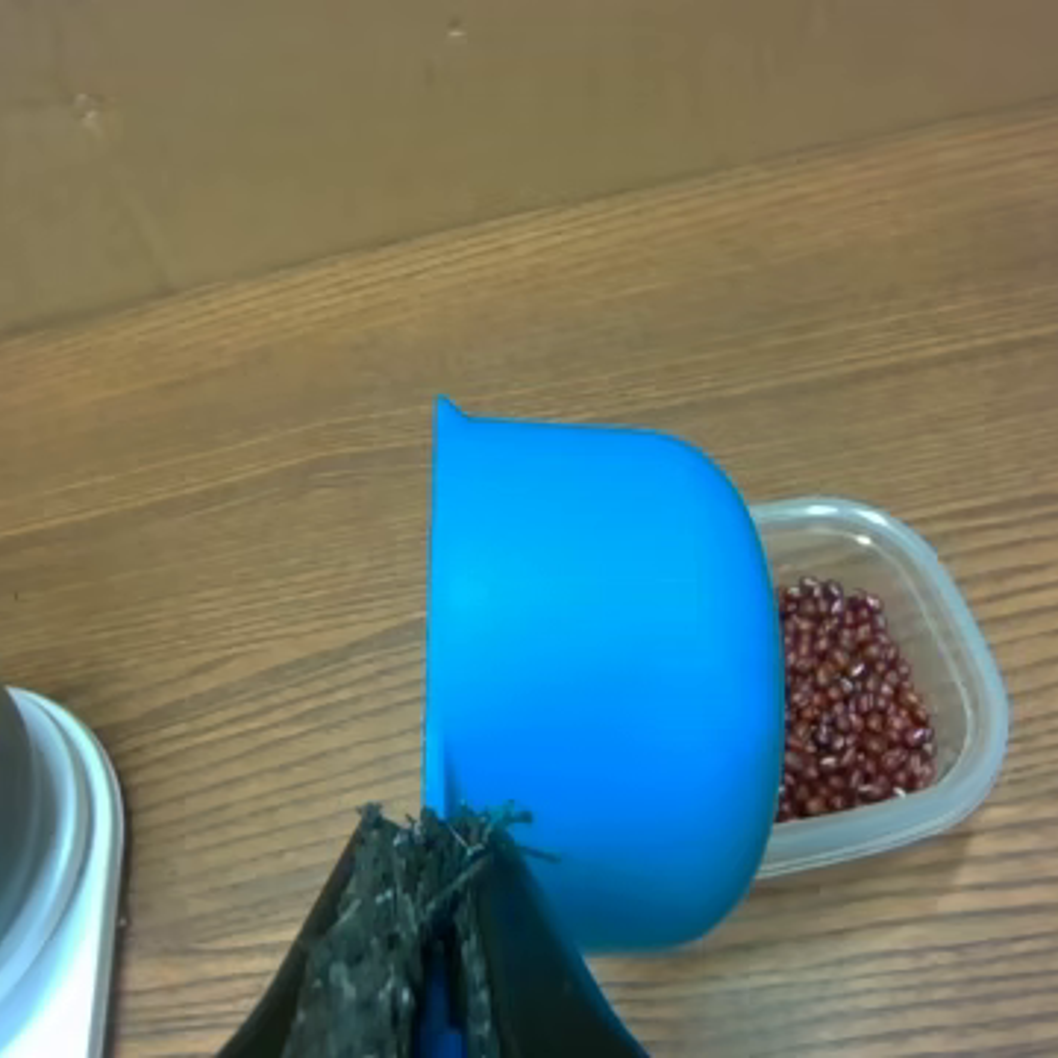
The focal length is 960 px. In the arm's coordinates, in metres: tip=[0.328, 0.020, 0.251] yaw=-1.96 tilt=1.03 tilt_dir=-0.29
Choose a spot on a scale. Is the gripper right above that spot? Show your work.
Scale: at (27, 1009)
Where the gripper would land: below the picture
Offset right in the picture ≈ -0.188 m
Offset up in the picture ≈ 0.017 m
Picture right, in the arm's axes = (cos(yaw), sin(yaw)) = (cos(-1.96), sin(-1.96)) = (-0.379, -0.925)
Picture up, in the arm's axes = (-sin(yaw), cos(yaw)) = (0.925, -0.379)
Move = offset right × picture right + offset up × picture up = -0.188 × (-0.379, -0.925) + 0.017 × (0.925, -0.379) = (0.087, 0.167) m
Goal = tip + move = (0.328, 0.020) + (0.087, 0.167) = (0.415, 0.187) m
Length of the move = √(0.087² + 0.167²) = 0.188 m
Lined up (within 0.02 m)? 0.188 ≥ 0.02, so no
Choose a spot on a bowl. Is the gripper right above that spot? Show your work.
Bowl: at (841, 542)
Where the gripper would land: below the picture
Offset right in the picture ≈ 0.100 m
Offset up in the picture ≈ 0.156 m
Picture right, in the arm's axes = (cos(yaw), sin(yaw)) = (cos(-1.96), sin(-1.96)) = (-0.379, -0.925)
Picture up, in the arm's axes = (-sin(yaw), cos(yaw)) = (0.925, -0.379)
Move = offset right × picture right + offset up × picture up = 0.100 × (-0.379, -0.925) + 0.156 × (0.925, -0.379) = (0.106, -0.152) m
Goal = tip + move = (0.328, 0.020) + (0.106, -0.152) = (0.434, -0.132) m
Length of the move = √(0.106² + (-0.152)²) = 0.185 m
Lined up (within 0.02 m)? 0.185 ≥ 0.02, so no
